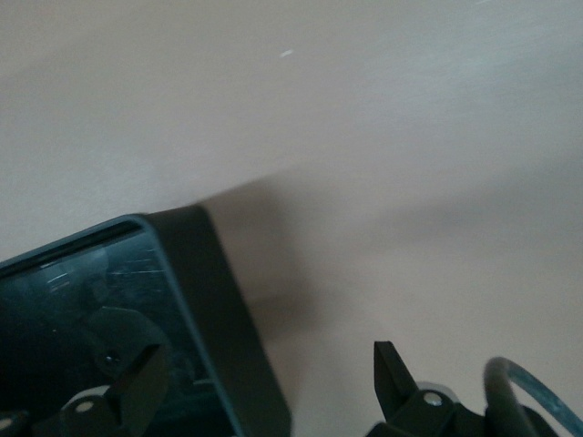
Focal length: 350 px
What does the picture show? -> A dim view of a dark, box-like object with a glossy face against a plain pale surface, with black gripper parts and a cable at the bottom edge.
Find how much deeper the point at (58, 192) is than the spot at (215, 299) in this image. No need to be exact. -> 70 mm.
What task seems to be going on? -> The gripper seems to be near a dark box-like object, but the exact task isn't clear.
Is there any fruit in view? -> No, there is no fruit in view.
